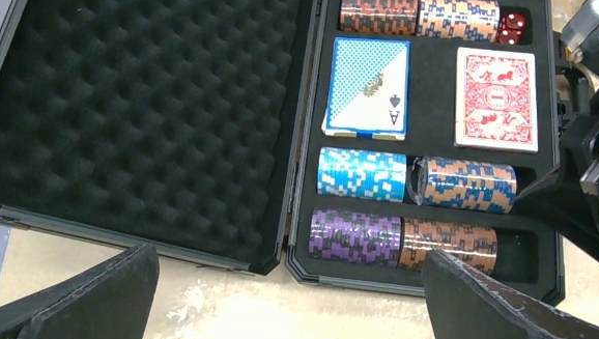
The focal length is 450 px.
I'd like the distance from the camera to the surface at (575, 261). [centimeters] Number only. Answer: 37.5
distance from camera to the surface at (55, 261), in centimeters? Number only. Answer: 41.4
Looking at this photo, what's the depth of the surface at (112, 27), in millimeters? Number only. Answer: 302
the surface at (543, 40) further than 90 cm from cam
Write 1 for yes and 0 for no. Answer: 0
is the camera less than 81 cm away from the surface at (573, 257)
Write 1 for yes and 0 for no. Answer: 1
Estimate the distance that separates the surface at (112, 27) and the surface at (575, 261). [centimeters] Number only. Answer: 41.0
